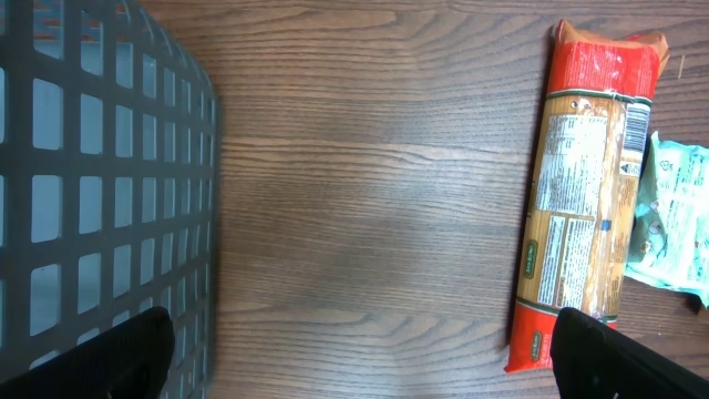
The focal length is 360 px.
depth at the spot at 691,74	31.4 cm
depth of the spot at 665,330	32.5 cm
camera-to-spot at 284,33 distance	34.2 cm
